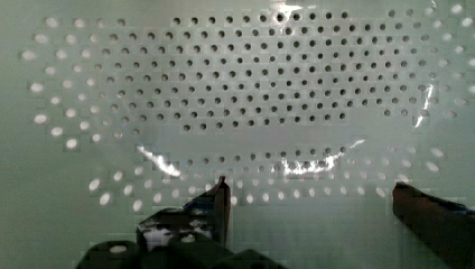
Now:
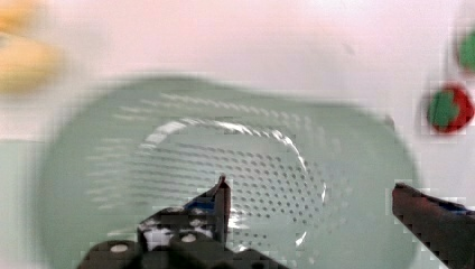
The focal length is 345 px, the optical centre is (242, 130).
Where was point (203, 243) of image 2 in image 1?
on the gripper
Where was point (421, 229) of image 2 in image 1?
on the gripper
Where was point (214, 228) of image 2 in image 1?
on the gripper
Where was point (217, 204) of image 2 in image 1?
on the gripper
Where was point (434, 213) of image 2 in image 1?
on the gripper
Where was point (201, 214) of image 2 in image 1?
on the gripper
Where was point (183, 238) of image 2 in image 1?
on the gripper
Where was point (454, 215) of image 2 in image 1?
on the gripper
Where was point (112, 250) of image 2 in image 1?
on the gripper
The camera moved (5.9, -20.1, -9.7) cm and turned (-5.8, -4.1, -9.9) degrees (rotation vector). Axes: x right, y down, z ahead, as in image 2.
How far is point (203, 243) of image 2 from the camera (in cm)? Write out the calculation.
Same point in image 1: it moves with the camera, so can't triangulate
Depth ≈ 10.0 cm
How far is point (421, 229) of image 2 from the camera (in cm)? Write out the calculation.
Same point in image 1: it moves with the camera, so can't triangulate
Depth ≈ 14.5 cm
